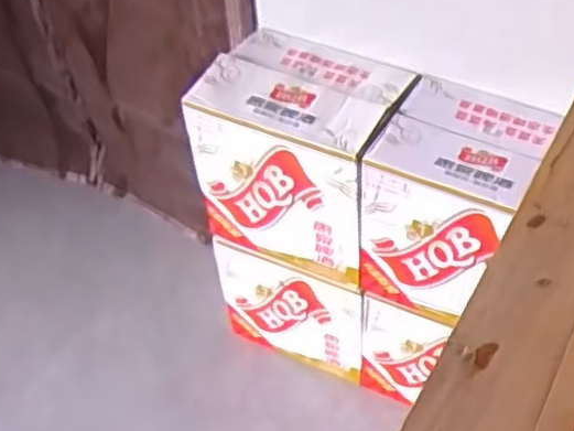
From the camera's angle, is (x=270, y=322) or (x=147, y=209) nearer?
(x=270, y=322)

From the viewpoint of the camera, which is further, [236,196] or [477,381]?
[236,196]

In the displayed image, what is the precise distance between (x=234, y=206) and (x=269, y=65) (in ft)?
0.830

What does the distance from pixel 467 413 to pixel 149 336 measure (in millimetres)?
1200

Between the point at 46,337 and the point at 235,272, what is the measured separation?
0.527 meters

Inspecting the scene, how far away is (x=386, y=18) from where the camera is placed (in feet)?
3.992

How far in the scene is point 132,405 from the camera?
4.930ft

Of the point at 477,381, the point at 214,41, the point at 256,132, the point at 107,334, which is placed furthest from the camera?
the point at 107,334

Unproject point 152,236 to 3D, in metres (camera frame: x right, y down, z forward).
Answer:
(-0.317, 0.055, 1.878)

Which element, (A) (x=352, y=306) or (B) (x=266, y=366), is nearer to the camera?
(A) (x=352, y=306)

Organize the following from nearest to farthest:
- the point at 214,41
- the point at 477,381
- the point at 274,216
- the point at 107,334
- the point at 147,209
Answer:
the point at 477,381, the point at 274,216, the point at 214,41, the point at 107,334, the point at 147,209

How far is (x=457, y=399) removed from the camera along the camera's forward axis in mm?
496

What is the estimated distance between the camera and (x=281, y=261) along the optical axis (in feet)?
4.473

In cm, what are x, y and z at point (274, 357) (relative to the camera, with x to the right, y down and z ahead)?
(-2.3, 29.3, 153.7)

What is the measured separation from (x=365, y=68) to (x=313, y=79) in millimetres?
93

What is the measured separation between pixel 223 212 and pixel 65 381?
55.3cm

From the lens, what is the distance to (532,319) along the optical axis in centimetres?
53.8

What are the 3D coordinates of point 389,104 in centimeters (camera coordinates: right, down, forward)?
(15.9, -17.0, 115.6)

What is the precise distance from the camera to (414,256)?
1140 millimetres

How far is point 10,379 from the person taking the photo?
1.641 m

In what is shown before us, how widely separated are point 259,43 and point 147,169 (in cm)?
62.0

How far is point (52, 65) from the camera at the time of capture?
1.848 m

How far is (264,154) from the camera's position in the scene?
1.183 m
